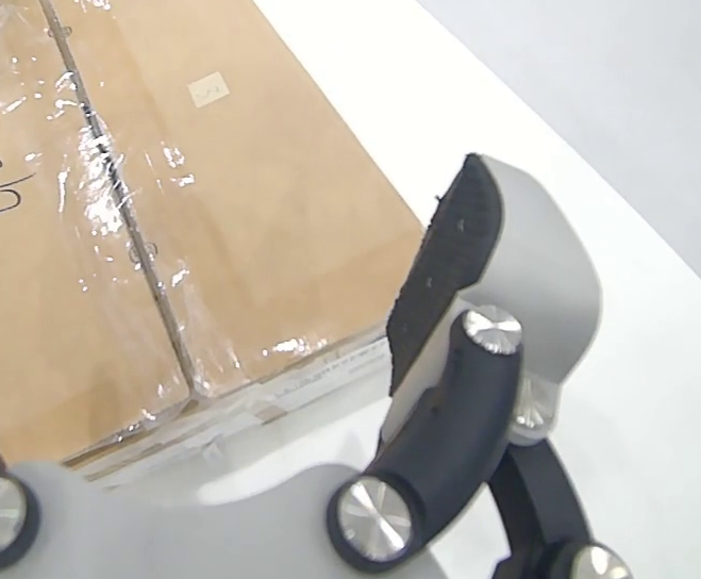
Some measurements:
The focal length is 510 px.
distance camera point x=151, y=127 25.2 cm
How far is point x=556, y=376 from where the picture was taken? 9.4 cm
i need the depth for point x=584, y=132 112.9 cm
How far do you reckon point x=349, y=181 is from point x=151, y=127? 11.2 cm
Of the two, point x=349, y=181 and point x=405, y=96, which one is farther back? point x=405, y=96
